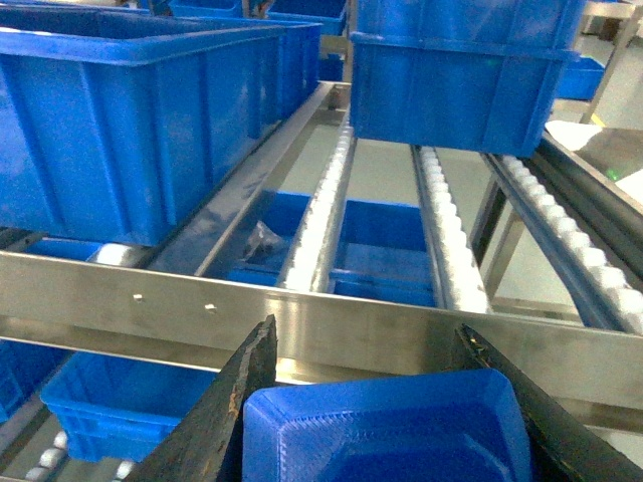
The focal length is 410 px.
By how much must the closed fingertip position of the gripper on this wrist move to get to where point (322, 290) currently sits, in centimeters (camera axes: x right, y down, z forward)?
(-1.7, 1.2, 25.3)

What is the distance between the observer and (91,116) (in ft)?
0.982

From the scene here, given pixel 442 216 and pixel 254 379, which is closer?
pixel 254 379

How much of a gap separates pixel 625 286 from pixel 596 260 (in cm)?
4.5

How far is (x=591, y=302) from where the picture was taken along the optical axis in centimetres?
38.6

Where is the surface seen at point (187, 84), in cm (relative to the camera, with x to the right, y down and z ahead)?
(-13.3, -15.4, 37.3)

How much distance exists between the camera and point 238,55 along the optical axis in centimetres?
49.6

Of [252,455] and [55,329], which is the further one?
[55,329]

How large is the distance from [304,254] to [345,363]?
0.119 m

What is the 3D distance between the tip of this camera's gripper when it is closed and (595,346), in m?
0.243

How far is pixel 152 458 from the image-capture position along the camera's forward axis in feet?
0.194

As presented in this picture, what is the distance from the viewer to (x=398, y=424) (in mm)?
62

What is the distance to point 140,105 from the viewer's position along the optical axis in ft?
1.025

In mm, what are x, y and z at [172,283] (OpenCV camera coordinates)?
(-115, 24, 294)

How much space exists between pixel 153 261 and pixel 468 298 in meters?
0.264

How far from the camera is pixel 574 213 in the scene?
1.909 ft

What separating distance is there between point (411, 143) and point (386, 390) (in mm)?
695

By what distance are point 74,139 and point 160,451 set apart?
1.095ft

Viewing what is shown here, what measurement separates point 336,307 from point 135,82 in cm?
22.2

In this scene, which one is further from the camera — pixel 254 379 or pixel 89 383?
pixel 89 383

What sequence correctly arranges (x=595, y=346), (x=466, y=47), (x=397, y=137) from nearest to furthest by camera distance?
1. (x=595, y=346)
2. (x=466, y=47)
3. (x=397, y=137)

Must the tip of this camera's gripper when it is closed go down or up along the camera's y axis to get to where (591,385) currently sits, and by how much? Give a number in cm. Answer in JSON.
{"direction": "down", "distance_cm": 7.3}

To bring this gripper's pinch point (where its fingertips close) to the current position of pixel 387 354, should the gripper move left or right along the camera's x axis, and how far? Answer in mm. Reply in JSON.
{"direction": "right", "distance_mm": 32}

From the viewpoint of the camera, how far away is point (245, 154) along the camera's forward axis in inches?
22.86

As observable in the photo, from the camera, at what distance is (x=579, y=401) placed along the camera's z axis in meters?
0.305

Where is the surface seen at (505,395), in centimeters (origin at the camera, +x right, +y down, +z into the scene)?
(3.0, 2.5, 6.9)

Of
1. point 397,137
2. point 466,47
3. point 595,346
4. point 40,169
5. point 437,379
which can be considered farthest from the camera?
point 397,137
